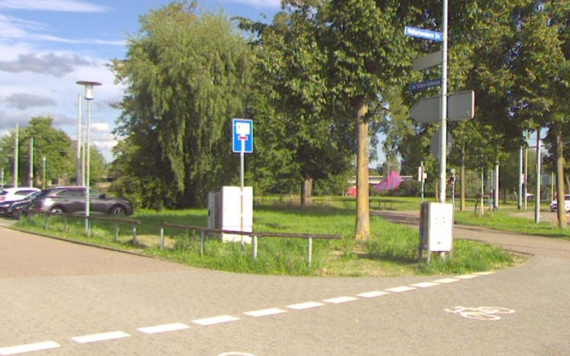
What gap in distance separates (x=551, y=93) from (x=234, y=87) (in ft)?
57.7

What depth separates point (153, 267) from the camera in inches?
525

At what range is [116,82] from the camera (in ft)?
147

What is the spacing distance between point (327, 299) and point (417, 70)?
8.65 meters

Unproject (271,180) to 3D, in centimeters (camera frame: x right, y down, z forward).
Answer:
(-60, 11, 3321)

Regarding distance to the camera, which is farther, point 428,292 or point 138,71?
point 138,71

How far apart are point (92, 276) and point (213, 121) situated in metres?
23.4

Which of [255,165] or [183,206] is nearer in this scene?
[255,165]

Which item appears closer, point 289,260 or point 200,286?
point 200,286

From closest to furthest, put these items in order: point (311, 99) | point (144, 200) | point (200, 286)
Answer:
point (200, 286) < point (311, 99) < point (144, 200)

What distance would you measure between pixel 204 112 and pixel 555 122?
58.2 feet

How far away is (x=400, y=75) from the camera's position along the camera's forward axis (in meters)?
14.8

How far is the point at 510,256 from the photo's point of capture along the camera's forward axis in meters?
13.9

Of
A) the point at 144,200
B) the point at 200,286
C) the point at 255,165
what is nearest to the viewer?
the point at 200,286

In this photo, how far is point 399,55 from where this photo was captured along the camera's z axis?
1544 centimetres

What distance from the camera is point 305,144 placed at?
1296 inches

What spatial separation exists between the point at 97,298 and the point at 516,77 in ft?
56.4

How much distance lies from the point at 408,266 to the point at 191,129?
23928mm

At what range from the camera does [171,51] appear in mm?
33905

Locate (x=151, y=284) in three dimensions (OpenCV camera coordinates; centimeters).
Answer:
(-212, 163, 1094)

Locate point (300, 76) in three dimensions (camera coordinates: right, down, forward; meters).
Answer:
(0.35, -2.16, 15.00)

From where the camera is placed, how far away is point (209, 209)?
19697 mm

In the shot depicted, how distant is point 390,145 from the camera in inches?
1781
